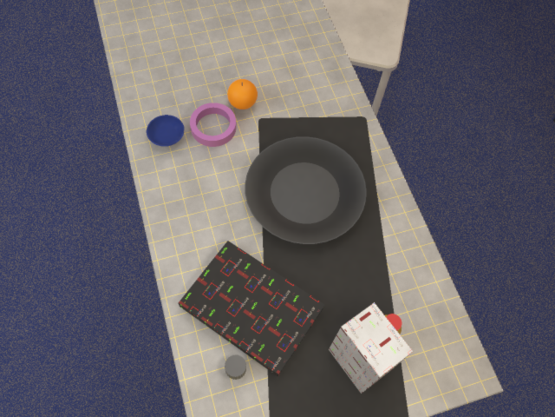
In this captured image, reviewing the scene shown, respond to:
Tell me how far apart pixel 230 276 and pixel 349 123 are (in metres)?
0.460

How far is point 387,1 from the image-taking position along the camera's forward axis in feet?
6.688

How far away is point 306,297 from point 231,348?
0.560 ft

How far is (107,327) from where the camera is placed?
193.0 centimetres

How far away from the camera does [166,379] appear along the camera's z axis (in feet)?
6.103

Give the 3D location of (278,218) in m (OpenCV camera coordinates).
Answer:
(0.003, 0.021, 1.155)

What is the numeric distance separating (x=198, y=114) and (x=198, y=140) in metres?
0.061

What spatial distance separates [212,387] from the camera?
1009 mm

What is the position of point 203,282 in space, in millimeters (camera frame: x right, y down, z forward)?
(-142, 142, 1071)

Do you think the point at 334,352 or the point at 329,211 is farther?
the point at 329,211

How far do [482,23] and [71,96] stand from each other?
1.900 metres

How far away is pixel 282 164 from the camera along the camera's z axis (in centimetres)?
121.5

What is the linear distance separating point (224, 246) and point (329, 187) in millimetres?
264

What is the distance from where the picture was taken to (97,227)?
82.47 inches

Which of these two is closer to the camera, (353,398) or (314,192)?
(353,398)

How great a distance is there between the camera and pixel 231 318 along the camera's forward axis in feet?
3.420

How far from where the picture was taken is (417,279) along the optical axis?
43.97 inches

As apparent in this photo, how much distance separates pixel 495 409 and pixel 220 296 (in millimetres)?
1258

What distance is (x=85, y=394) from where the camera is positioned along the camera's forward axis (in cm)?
182.8

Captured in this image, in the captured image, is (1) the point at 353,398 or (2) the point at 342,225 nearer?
(1) the point at 353,398

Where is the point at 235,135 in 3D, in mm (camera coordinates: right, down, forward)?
(-94, -164, 1253)
